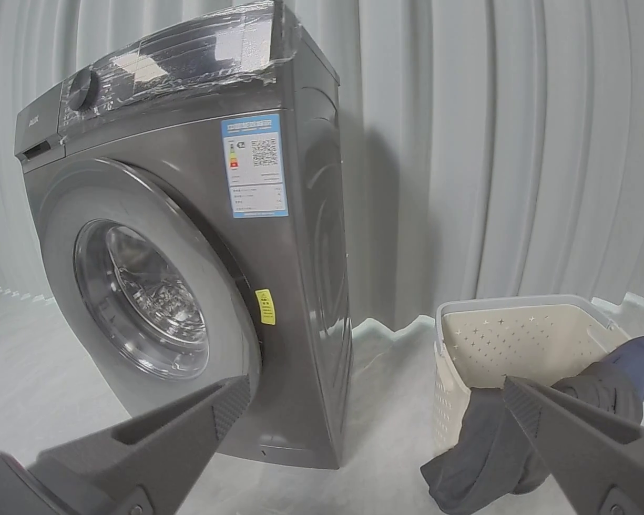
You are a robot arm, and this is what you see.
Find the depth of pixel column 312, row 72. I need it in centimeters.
Its depth is about 34 cm.
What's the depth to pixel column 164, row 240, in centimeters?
Around 32 cm.
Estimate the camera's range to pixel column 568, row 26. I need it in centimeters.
The depth is 46 cm.
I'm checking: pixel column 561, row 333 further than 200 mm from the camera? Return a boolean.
true
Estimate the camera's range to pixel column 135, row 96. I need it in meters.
0.27 m, roughly.
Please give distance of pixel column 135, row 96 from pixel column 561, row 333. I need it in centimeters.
Straight line: 90 cm.
